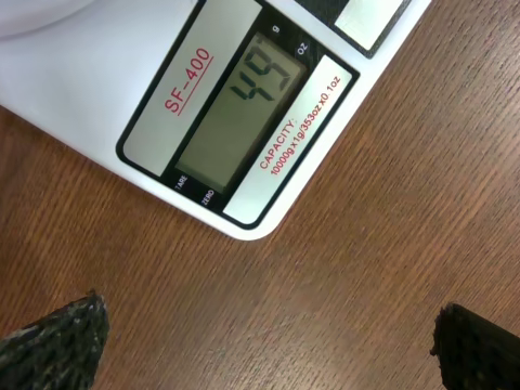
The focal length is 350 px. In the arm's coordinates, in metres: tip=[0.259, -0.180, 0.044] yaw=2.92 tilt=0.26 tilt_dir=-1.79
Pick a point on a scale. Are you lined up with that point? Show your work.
Scale: pixel (202, 92)
Spot straight below the gripper: (276, 249)
Error right in the image ~ -0.025 m
Error up in the image ~ 0.062 m
Image right, in the arm's axes = (cos(yaw), sin(yaw)) = (cos(2.92), sin(2.92)) = (-0.976, 0.220)
Image up, in the arm's axes = (-sin(yaw), cos(yaw)) = (-0.220, -0.976)
Move = error right * image right + error up * image up = -0.025 * (-0.976, 0.220) + 0.062 * (-0.220, -0.976) = (0.011, -0.066) m
New position = tip + move = (0.259, -0.180) + (0.011, -0.066) = (0.270, -0.246) m
Length of the move = sqrt(0.011**2 + (-0.066)**2) = 0.067 m
Lined up (within 0.02 m)? 0.067 >= 0.02, so no
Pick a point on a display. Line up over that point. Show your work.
Display: pixel (267, 75)
Spot straight below the gripper: (276, 249)
Error right in the image ~ -0.004 m
Error up in the image ~ 0.068 m
Image right, in the arm's axes = (cos(yaw), sin(yaw)) = (cos(2.92), sin(2.92)) = (-0.976, 0.220)
Image up, in the arm's axes = (-sin(yaw), cos(yaw)) = (-0.220, -0.976)
Move = error right * image right + error up * image up = -0.004 * (-0.976, 0.220) + 0.068 * (-0.220, -0.976) = (-0.011, -0.067) m
New position = tip + move = (0.259, -0.180) + (-0.011, -0.067) = (0.248, -0.247) m
Length of the move = sqrt((-0.011)**2 + (-0.067)**2) = 0.068 m
Lined up already (within 0.02 m)? 0.068 >= 0.02, so no
